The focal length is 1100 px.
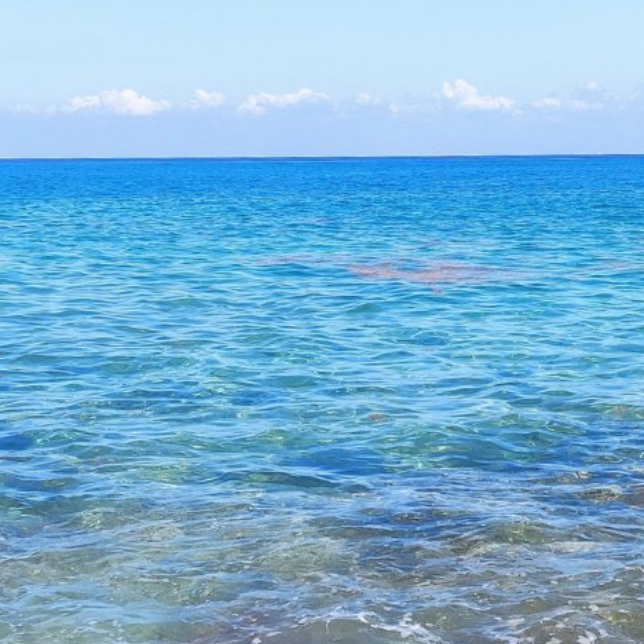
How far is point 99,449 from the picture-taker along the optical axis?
1424cm

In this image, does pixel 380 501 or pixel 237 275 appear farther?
pixel 237 275

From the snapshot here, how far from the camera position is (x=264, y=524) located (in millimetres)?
11477

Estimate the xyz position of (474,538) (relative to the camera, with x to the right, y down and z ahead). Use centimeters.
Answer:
(154, 219, 1106)

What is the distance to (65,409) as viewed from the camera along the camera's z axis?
16334 mm

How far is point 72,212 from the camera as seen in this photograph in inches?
2715

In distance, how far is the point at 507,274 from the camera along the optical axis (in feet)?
108

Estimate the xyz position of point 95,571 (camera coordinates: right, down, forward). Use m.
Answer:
(-2.12, 2.34, 10.35)

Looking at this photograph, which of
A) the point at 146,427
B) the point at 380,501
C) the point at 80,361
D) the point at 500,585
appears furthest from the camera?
the point at 80,361

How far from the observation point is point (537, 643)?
8.75 meters

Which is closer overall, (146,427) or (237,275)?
(146,427)

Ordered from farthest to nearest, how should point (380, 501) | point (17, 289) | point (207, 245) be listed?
point (207, 245)
point (17, 289)
point (380, 501)

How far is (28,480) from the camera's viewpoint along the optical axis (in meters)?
12.9

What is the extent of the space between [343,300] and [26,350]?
354 inches

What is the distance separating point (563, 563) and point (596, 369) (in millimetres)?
8739

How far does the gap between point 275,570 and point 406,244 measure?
34.9 meters

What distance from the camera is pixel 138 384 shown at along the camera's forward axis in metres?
17.9

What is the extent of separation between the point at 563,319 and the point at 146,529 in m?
14.6

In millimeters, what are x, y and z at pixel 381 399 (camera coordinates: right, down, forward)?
(921, 1194, 16824)

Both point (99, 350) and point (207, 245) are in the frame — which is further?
point (207, 245)

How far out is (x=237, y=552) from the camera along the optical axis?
1076 centimetres

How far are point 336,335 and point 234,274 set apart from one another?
11706 millimetres

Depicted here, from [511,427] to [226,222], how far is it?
45.0 m
